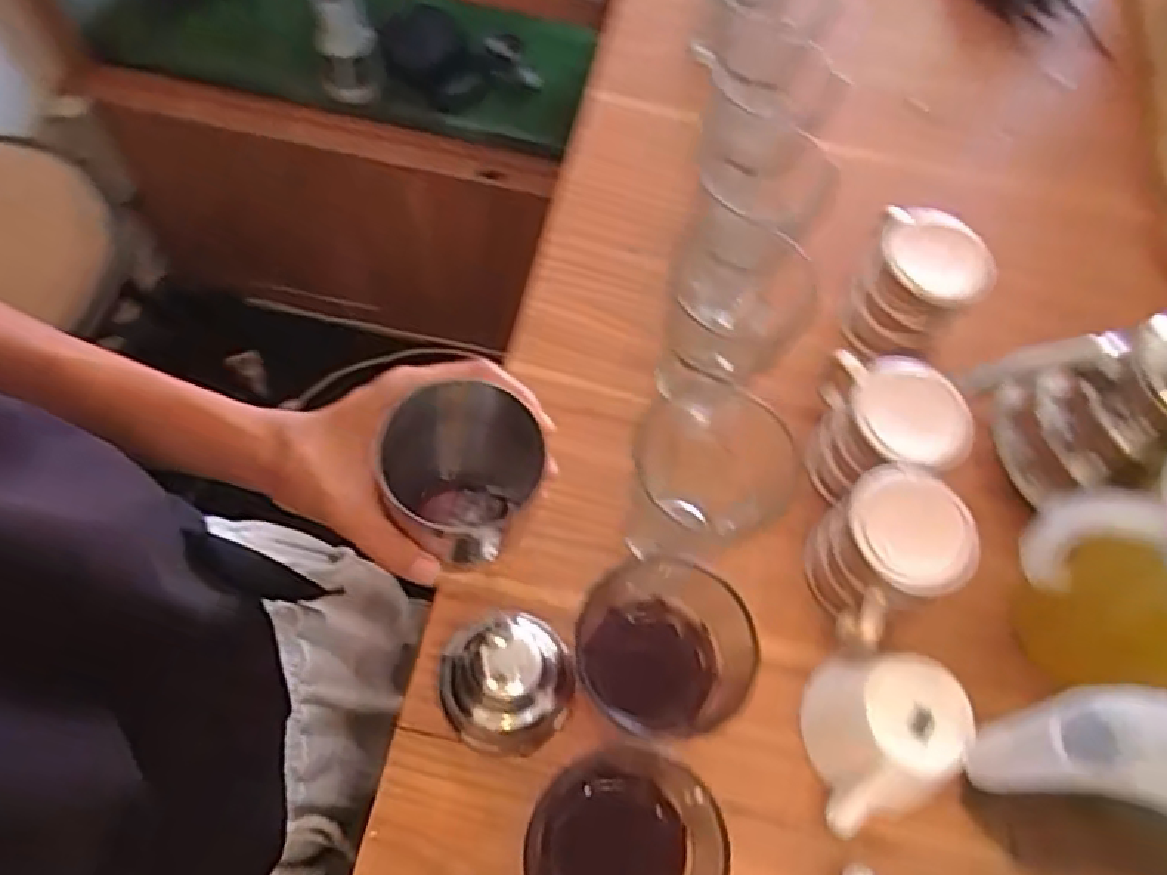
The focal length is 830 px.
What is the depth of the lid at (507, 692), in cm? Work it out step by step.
Edge pixels: (508, 611), (508, 754)
Physical span: about 8.3 cm
Span in the image = 754 - 611 = 143 px
Distance from the camera = focal length * physical span / span in the image = 830 * 8.3 / 143 = 48.2 cm
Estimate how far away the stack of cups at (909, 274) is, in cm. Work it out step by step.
Edge pixels: (936, 209), (867, 359)
Physical span: about 12.3 cm
Span in the image = sqrt((936 - 867)^2 + (359 - 209)^2) = 165 px
Distance from the camera = focal length * physical span / span in the image = 830 * 12.3 / 165 = 61.9 cm
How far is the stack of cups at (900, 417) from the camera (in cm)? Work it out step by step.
Edge pixels: (809, 442), (973, 441)
Physical span: about 11.0 cm
Span in the image = sqrt((973 - 809)^2 + (442 - 441)^2) = 164 px
Distance from the camera = focal length * physical span / span in the image = 830 * 11.0 / 164 = 55.7 cm
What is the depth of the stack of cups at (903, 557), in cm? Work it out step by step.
Edge pixels: (817, 600), (959, 496)
Physical span: about 11.0 cm
Span in the image = sqrt((959 - 817)^2 + (600 - 496)^2) = 176 px
Distance from the camera = focal length * physical span / span in the image = 830 * 11.0 / 176 = 51.9 cm
